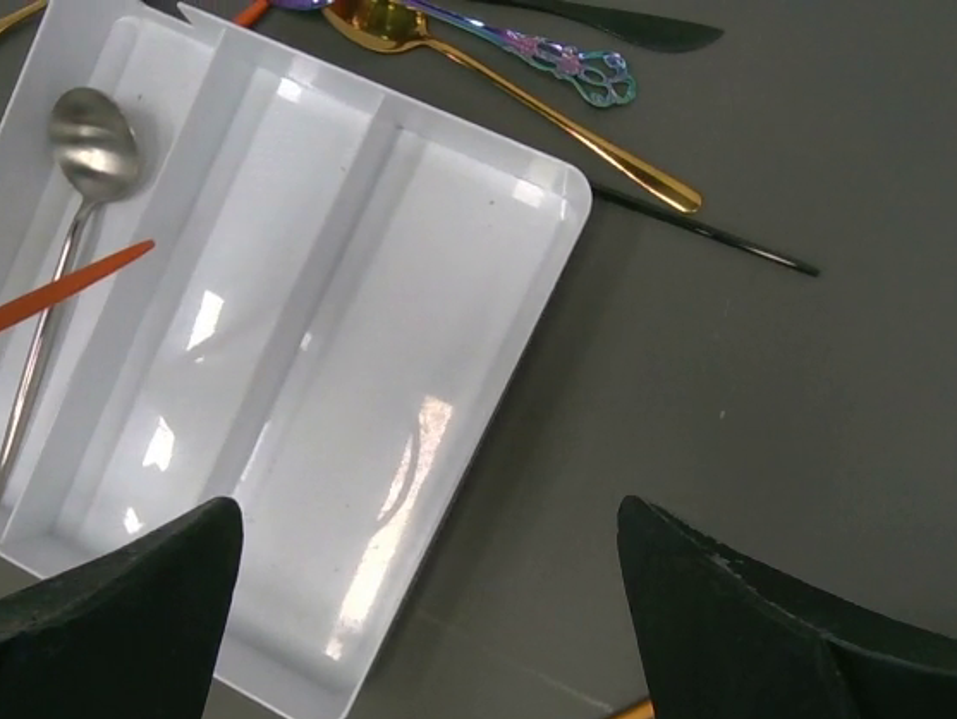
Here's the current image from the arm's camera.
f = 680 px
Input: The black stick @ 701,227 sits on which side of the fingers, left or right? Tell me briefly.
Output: Right, judging by the image.
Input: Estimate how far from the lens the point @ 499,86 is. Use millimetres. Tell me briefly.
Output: About 319 mm from the camera.
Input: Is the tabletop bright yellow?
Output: No, it's dark grey.
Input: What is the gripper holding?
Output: Nothing; it's open and empty.
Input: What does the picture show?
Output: A white divided cutlery tray with a silver spoon in it sits on a dark grey surface, with colorful utensils scattered around and two dark gripper fingers at the bottom.
